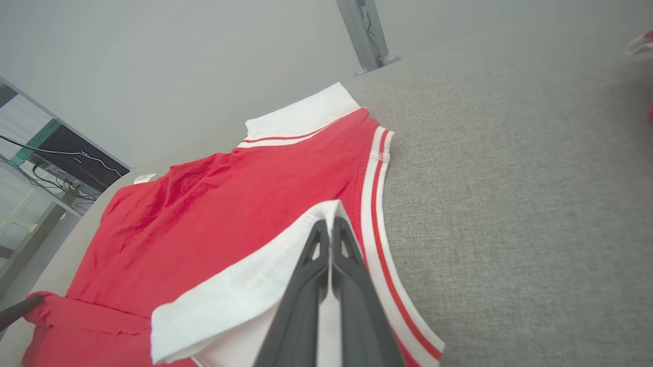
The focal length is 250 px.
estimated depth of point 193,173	11.4 in.
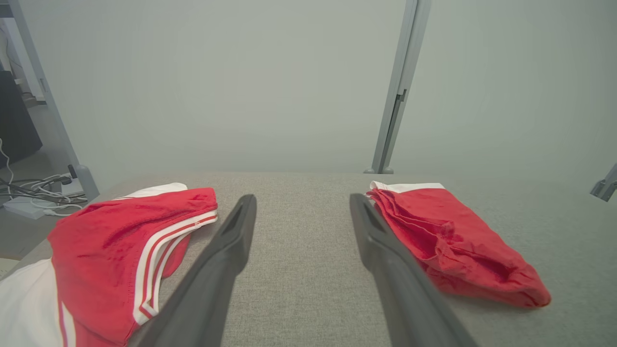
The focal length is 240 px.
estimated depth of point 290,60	25.2 in.
